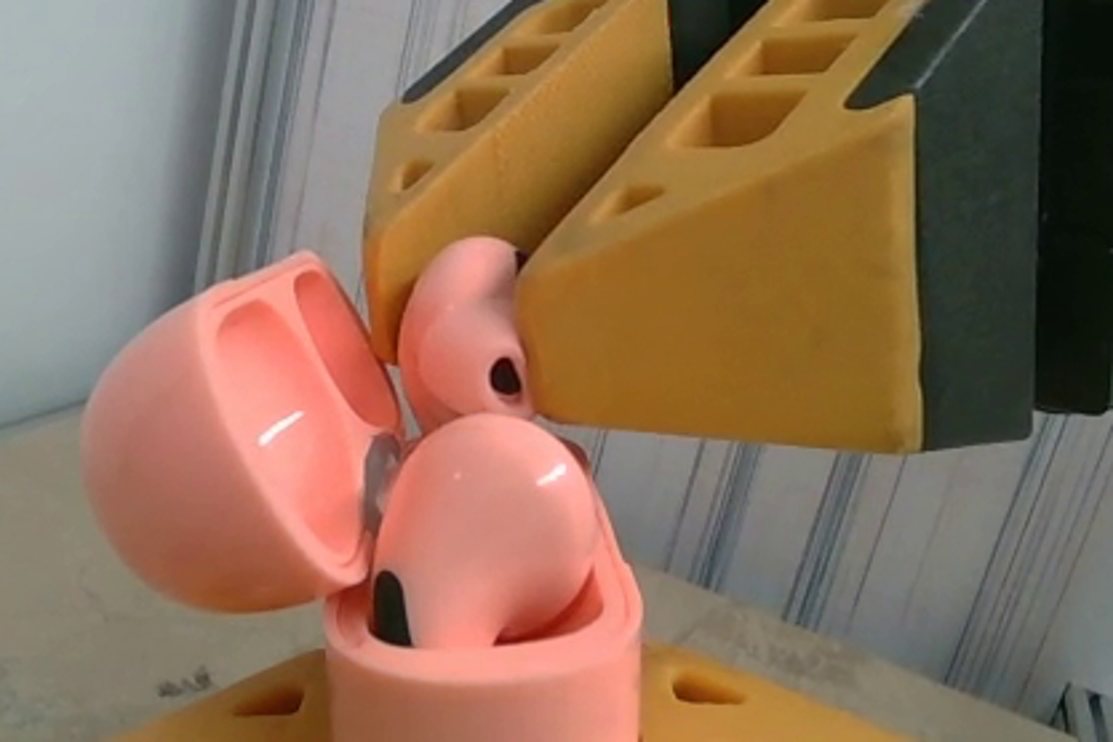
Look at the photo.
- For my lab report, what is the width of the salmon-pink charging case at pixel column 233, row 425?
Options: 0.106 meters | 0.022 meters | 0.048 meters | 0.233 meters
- 0.022 meters
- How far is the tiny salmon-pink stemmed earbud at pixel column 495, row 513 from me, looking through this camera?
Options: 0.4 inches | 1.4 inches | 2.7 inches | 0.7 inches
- 2.7 inches
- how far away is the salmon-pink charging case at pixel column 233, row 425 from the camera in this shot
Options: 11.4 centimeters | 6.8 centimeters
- 6.8 centimeters
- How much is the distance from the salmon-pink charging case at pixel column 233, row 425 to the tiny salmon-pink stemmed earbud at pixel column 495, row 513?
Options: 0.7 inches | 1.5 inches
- 0.7 inches
